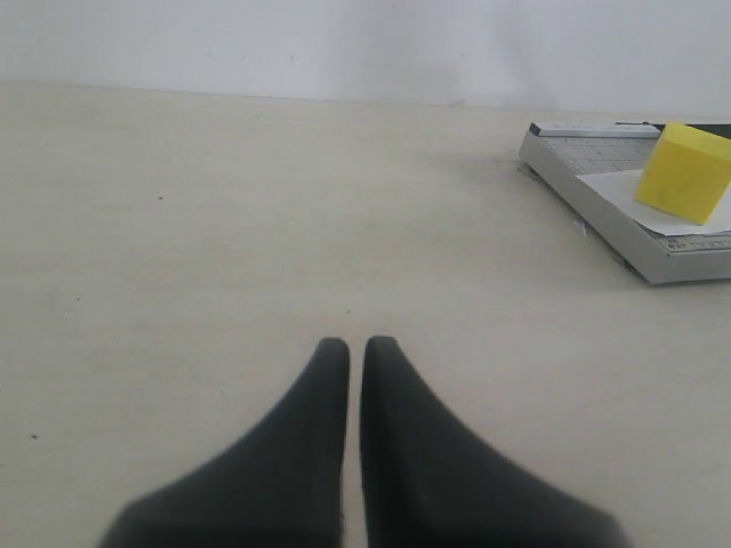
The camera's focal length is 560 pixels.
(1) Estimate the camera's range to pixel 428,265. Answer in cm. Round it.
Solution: 44 centimeters
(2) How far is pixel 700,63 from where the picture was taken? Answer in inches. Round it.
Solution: 32 inches
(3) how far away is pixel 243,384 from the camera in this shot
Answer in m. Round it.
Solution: 0.32 meters
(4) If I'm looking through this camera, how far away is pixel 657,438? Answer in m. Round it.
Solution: 0.34 meters
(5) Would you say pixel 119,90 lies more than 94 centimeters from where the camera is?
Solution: nope
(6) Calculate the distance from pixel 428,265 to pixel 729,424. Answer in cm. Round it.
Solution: 22 centimeters
